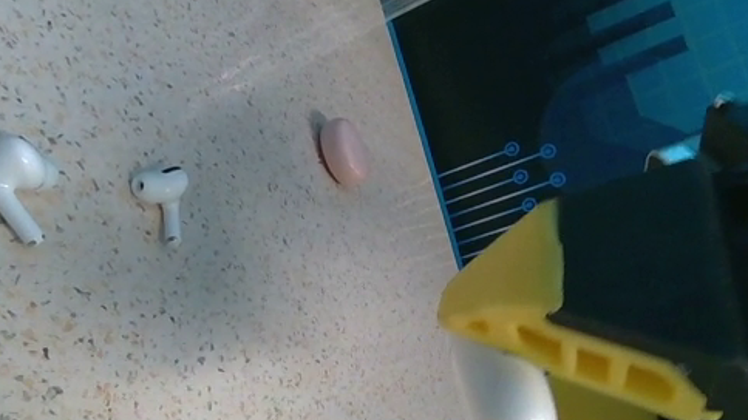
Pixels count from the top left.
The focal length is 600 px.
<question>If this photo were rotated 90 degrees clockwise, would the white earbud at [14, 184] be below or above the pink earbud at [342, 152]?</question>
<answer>above</answer>
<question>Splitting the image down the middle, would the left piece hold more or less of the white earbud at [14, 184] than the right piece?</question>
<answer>more</answer>
